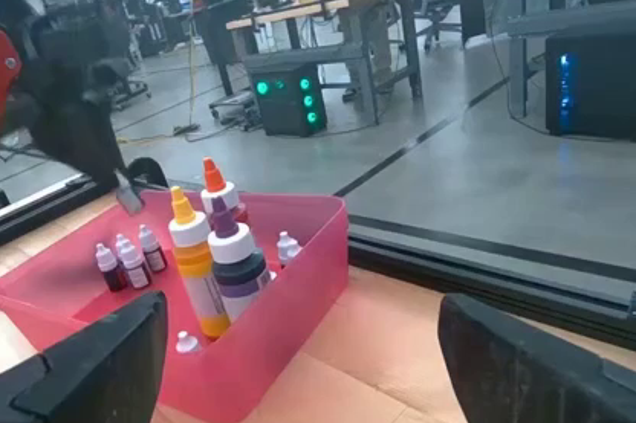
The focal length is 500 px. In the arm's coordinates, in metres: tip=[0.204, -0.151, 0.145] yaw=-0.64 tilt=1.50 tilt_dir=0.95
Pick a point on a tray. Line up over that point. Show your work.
Tray: pixel (286, 313)
Spot straight below the gripper: below the image
Offset right in the image: about -0.026 m
Offset up in the image: about 0.179 m
Image right, in the arm's axes = (cos(yaw), sin(yaw)) = (cos(-0.64), sin(-0.64)) = (0.802, -0.597)
Image up, in the arm's axes = (-sin(yaw), cos(yaw)) = (0.597, 0.802)
Move = offset right * image right + offset up * image up = -0.026 * (0.802, -0.597) + 0.179 * (0.597, 0.802) = (0.086, 0.159) m
Target = tip + move = (0.204, -0.151) + (0.086, 0.159) = (0.290, 0.008) m
Length of the move = sqrt(0.086^2 + 0.159^2) = 0.181 m
Lined up before the move (within 0.02 m)? 0.181 >= 0.02, so no
